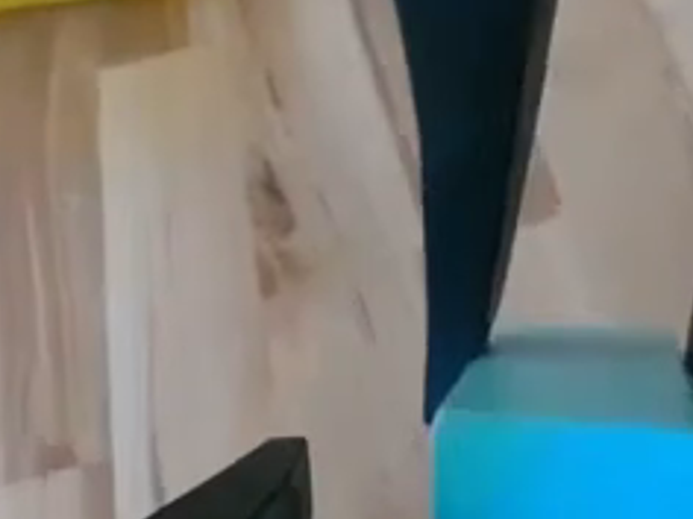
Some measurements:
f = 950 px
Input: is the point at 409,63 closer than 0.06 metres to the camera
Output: no
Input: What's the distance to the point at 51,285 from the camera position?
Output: I'd say 0.287 metres.
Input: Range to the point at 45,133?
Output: Depth: 0.322 metres.
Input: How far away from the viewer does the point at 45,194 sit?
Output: Depth: 0.307 metres.
